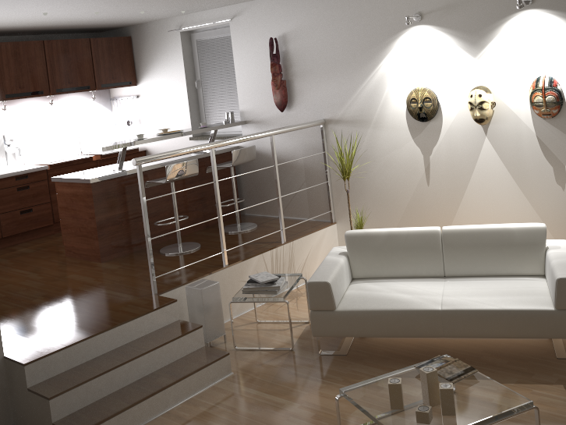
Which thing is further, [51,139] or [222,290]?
[51,139]

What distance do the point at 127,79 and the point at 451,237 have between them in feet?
16.4

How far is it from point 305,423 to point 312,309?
2.86 ft

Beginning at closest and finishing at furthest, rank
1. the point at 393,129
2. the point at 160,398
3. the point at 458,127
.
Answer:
1. the point at 160,398
2. the point at 458,127
3. the point at 393,129

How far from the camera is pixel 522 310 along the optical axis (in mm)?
4444

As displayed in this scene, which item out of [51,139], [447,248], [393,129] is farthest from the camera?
[51,139]

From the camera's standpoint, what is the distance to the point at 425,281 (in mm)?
5081

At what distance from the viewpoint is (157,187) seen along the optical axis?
6.86 metres

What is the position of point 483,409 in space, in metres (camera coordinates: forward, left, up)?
(3.59, -1.00, -0.97)

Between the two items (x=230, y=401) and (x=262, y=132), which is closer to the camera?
(x=230, y=401)

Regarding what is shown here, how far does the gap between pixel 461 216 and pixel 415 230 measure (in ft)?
3.27

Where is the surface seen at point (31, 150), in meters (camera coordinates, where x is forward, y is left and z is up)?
(8.27, 3.07, 0.75)

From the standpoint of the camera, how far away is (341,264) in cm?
514

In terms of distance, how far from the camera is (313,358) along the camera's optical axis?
16.4ft

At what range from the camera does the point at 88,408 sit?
431cm

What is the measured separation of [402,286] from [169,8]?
3.83m

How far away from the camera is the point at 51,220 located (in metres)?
7.86

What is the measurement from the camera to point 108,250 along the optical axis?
648 cm

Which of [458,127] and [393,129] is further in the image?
[393,129]

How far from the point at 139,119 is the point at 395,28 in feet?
13.1

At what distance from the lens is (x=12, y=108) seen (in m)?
8.03

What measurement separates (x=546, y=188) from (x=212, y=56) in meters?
4.07

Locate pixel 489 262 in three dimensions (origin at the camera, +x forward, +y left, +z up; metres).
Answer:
(5.04, -1.48, -0.35)
